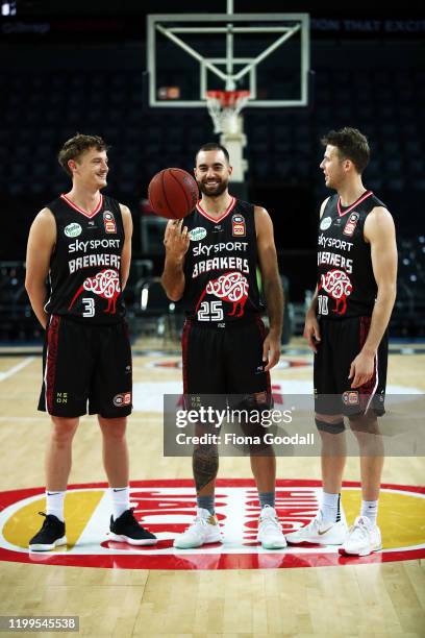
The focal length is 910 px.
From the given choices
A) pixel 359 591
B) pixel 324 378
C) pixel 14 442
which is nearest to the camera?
pixel 359 591

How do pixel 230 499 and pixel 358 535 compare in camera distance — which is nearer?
pixel 358 535

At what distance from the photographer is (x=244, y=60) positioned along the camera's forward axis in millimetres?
13156

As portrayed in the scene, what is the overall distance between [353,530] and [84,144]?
2160 mm

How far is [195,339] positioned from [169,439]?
5.44ft

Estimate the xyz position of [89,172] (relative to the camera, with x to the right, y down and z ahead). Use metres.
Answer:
(-0.58, -0.68, 4.23)

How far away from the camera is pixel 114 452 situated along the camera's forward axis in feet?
14.1

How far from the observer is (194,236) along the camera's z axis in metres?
4.24

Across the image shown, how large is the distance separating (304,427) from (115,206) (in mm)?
2961

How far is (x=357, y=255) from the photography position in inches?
161

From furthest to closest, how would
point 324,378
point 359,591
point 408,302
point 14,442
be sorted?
1. point 408,302
2. point 14,442
3. point 324,378
4. point 359,591

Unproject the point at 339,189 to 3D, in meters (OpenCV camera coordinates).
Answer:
(0.59, -0.60, 4.22)

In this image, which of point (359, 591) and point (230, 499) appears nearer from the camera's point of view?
point (359, 591)

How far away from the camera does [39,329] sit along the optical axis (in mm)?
15656

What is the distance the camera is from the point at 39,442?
670 cm

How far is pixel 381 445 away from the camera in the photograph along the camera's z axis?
415 centimetres

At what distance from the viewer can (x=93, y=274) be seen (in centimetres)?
420

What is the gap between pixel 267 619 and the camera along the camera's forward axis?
327 cm

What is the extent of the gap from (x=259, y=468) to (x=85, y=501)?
1.19 metres

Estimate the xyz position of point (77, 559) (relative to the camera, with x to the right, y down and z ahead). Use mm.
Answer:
(-591, 1053, 3980)

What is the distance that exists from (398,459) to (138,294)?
784cm

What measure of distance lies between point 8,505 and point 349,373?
2.04 m

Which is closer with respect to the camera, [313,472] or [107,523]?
[107,523]
